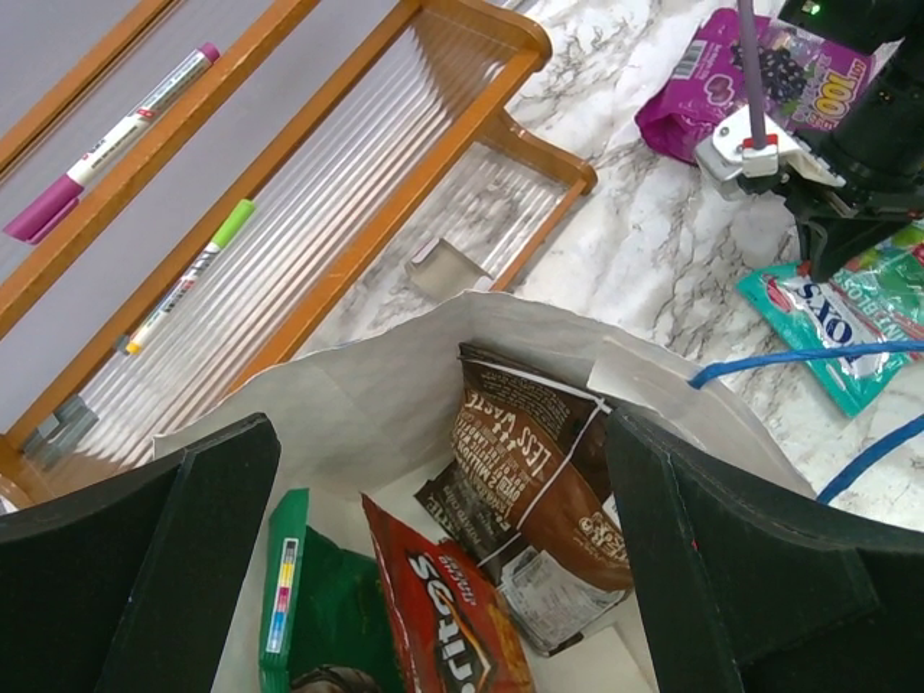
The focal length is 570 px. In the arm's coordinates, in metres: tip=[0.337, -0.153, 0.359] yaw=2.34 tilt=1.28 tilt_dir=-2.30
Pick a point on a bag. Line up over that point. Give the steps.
Bag: pixel (361, 412)
Where the gripper would land: (531, 520)
Gap right in the image ~ -0.085 m
Gap up in the image ~ 0.053 m
Image right, in the arm's axes = (cos(yaw), sin(yaw)) = (cos(2.34), sin(2.34)) = (-0.696, 0.718)
Image up, in the arm's axes = (-sin(yaw), cos(yaw)) = (-0.718, -0.696)
Move = gap right * image right + gap up * image up = -0.085 * (-0.696, 0.718) + 0.053 * (-0.718, -0.696) = (0.021, -0.098) m
Target = tip + move = (0.337, -0.153) + (0.021, -0.098) = (0.358, -0.251) m
Length of the move = sqrt(0.021**2 + (-0.098)**2) = 0.100 m
Lined up already (within 0.02 m)? 0.100 >= 0.02, so no
